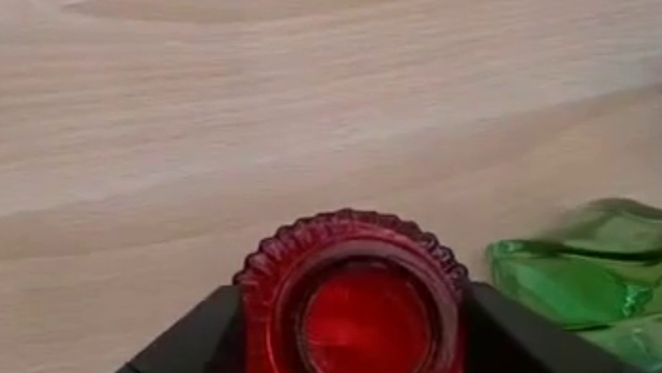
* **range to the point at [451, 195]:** 231 mm
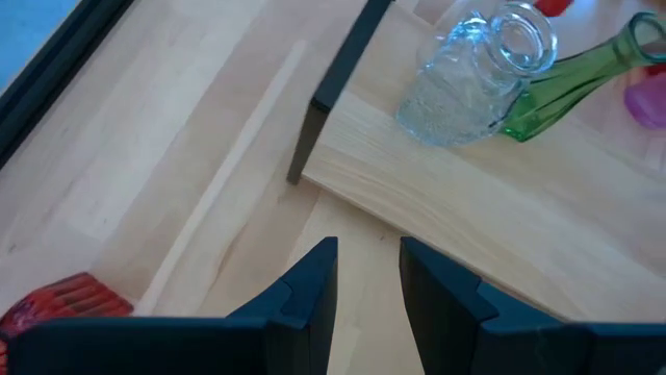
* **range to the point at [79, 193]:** 281 mm
